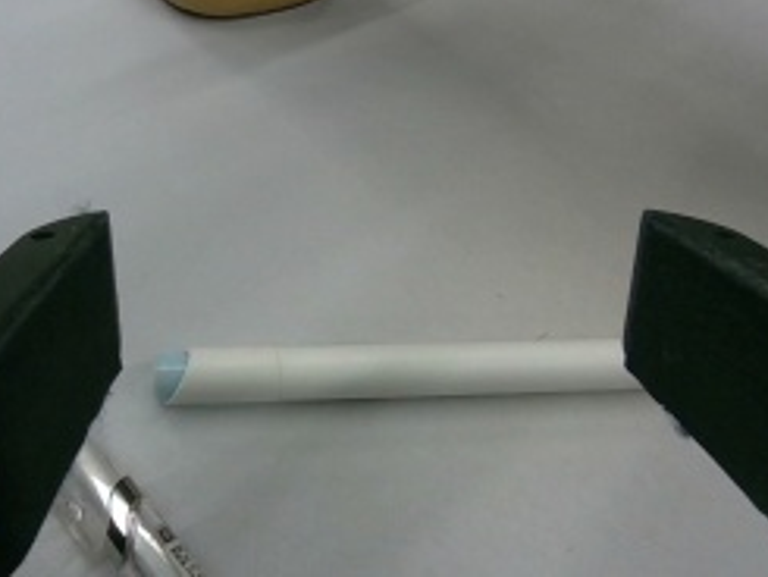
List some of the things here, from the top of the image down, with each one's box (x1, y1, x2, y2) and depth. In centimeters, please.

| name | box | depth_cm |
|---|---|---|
| white paper tube | [157, 339, 639, 405] | 16.8 |
| clear plastic pen | [53, 442, 204, 577] | 13.5 |

